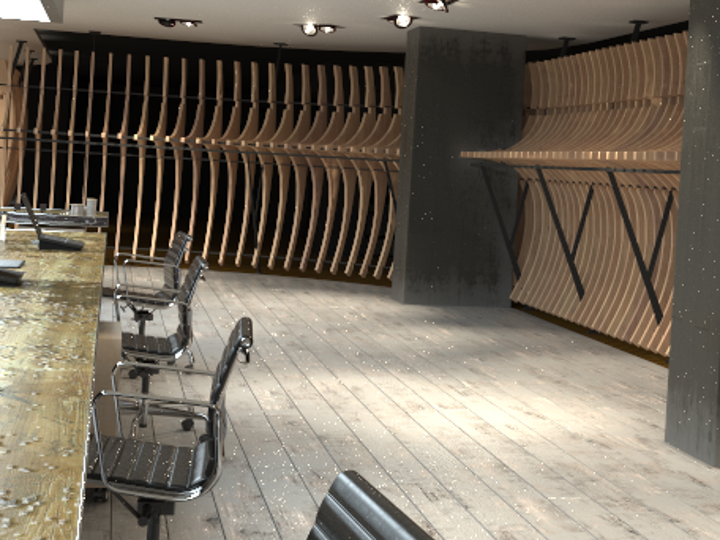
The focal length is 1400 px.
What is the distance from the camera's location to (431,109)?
13.9 meters

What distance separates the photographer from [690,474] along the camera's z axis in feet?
21.3

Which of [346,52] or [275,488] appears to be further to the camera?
[346,52]

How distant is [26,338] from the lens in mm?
4502

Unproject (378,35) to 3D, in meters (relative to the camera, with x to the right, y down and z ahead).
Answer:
(0.19, -2.55, 15.18)

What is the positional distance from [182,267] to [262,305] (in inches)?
173

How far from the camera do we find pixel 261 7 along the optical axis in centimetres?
1316

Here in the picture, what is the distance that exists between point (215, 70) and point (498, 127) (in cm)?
1207

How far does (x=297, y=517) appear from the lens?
5.46 meters

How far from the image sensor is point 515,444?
704cm

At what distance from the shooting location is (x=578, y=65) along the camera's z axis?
42.6 feet

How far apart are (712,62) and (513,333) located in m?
5.35

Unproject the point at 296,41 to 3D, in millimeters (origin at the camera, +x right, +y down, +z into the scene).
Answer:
(-759, -2714, 16702)

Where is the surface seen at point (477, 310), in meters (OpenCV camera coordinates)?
(1.16, 0.40, 13.77)

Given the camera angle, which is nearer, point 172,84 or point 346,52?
point 346,52

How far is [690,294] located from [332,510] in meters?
5.08

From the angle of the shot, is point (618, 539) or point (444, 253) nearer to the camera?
point (618, 539)

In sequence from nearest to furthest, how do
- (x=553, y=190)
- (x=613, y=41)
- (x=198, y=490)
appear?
(x=198, y=490)
(x=553, y=190)
(x=613, y=41)

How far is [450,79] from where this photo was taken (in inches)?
549

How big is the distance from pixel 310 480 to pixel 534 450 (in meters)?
1.34

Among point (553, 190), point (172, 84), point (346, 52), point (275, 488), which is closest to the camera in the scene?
point (275, 488)

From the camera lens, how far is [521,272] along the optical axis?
46.2 ft

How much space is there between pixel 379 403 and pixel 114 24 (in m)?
9.17
